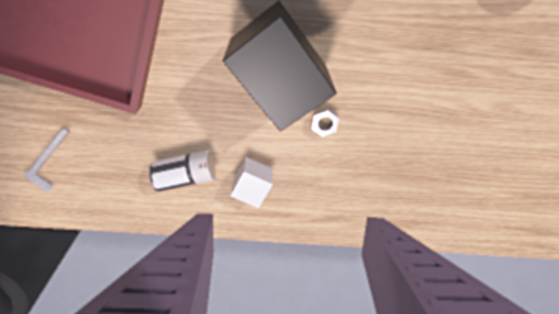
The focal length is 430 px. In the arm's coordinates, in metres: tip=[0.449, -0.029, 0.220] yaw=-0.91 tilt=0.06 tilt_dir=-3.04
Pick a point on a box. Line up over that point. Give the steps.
Box: pixel (279, 67)
Where the gripper would land: (279, 55)
Gap right in the image: about 0.001 m
Gap up in the image: about -0.007 m
Image right, in the arm's axes = (cos(yaw), sin(yaw)) = (cos(-0.91), sin(-0.91)) = (0.614, -0.790)
Image up, in the arm's axes = (-sin(yaw), cos(yaw)) = (0.790, 0.614)
Move = gap right * image right + gap up * image up = 0.001 * (0.614, -0.790) + (-0.007) * (0.790, 0.614) = (-0.005, -0.005) m
New position = tip + move = (0.449, -0.029) + (-0.005, -0.005) = (0.444, -0.034) m
Distance to move = sqrt((-0.005)^2 + (-0.005)^2) = 0.007 m
Lined up already (within 0.02 m)? 0.007 < 0.02, so yes
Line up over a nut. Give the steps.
Nut: pixel (329, 126)
Where the gripper would land: (279, 55)
Gap right in the image: about 0.045 m
Gap up in the image: about -0.072 m
Image right, in the arm's axes = (cos(yaw), sin(yaw)) = (cos(-0.91), sin(-0.91)) = (0.614, -0.790)
Image up, in the arm's axes = (-sin(yaw), cos(yaw)) = (0.790, 0.614)
Move = gap right * image right + gap up * image up = 0.045 * (0.614, -0.790) + (-0.072) * (0.790, 0.614) = (-0.029, -0.080) m
New position = tip + move = (0.449, -0.029) + (-0.029, -0.080) = (0.420, -0.109) m
Distance to move = sqrt((-0.029)^2 + (-0.080)^2) = 0.085 m
Lined up already (within 0.02 m)? 0.085 >= 0.02, so no
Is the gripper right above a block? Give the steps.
Block: pixel (252, 182)
Where the gripper would land: (279, 55)
Gap right in the image: about -0.015 m
Gap up in the image: about -0.115 m
Image right, in the arm's axes = (cos(yaw), sin(yaw)) = (cos(-0.91), sin(-0.91)) = (0.614, -0.790)
Image up, in the arm's axes = (-sin(yaw), cos(yaw)) = (0.790, 0.614)
Move = gap right * image right + gap up * image up = -0.015 * (0.614, -0.790) + (-0.115) * (0.790, 0.614) = (-0.100, -0.059) m
New position = tip + move = (0.449, -0.029) + (-0.100, -0.059) = (0.349, -0.088) m
Distance to move = sqrt((-0.100)^2 + (-0.059)^2) = 0.116 m
Lined up (within 0.02 m)? 0.116 >= 0.02, so no
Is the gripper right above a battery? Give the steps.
Battery: pixel (182, 170)
Where the gripper would land: (279, 55)
Gap right in the image: about -0.072 m
Gap up in the image: about -0.107 m
Image right, in the arm's axes = (cos(yaw), sin(yaw)) = (cos(-0.91), sin(-0.91)) = (0.614, -0.790)
Image up, in the arm's axes = (-sin(yaw), cos(yaw)) = (0.790, 0.614)
Move = gap right * image right + gap up * image up = -0.072 * (0.614, -0.790) + (-0.107) * (0.790, 0.614) = (-0.129, -0.009) m
New position = tip + move = (0.449, -0.029) + (-0.129, -0.009) = (0.320, -0.038) m
Distance to move = sqrt((-0.129)^2 + (-0.009)^2) = 0.129 m
Lined up (within 0.02 m)? 0.129 >= 0.02, so no
